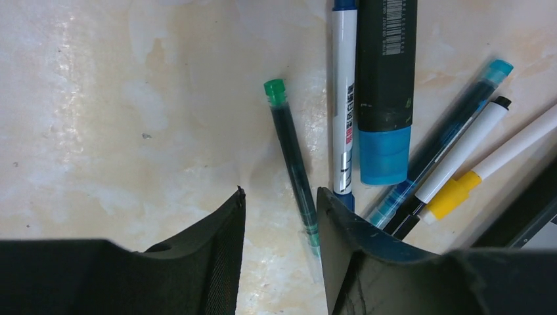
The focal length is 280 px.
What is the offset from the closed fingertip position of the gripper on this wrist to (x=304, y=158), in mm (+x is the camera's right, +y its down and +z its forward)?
(12, -19, 8)

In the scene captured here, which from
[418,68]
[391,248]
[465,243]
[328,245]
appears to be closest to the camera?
[391,248]

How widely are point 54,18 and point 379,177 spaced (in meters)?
0.16

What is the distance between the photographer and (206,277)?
0.06 meters

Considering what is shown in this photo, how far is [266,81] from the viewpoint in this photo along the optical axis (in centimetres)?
13.6

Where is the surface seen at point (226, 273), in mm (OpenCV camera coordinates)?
(-18, 37, 90)

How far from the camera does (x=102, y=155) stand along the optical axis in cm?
14.1

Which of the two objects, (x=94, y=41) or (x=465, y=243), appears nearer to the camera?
(x=94, y=41)

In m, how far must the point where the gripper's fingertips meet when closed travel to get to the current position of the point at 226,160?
0.04

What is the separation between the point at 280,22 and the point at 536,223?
197 millimetres

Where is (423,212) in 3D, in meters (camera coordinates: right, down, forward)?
(0.086, 0.034, 0.174)

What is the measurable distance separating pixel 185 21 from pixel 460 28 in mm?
130

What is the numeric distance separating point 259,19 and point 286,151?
63 millimetres

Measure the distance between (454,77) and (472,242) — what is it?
13.1 centimetres

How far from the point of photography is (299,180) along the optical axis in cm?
15.5

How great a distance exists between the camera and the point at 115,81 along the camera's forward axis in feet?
0.42

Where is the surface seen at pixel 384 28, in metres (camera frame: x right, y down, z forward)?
(0.043, -0.055, 0.120)

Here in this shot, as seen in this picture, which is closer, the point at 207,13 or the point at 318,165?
the point at 207,13

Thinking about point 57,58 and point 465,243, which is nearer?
point 57,58

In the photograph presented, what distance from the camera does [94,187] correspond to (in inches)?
5.83

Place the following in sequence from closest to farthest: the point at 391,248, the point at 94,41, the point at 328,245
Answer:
the point at 391,248
the point at 328,245
the point at 94,41

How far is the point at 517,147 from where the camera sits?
16.4 cm

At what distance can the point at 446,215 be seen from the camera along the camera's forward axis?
192 millimetres

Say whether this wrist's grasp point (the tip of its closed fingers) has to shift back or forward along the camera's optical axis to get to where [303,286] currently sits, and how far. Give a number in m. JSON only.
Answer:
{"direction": "forward", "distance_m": 0.054}

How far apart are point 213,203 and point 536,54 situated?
0.630 ft

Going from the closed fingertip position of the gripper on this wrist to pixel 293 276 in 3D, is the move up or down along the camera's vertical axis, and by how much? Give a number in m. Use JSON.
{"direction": "down", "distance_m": 0.064}

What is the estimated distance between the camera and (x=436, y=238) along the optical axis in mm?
200
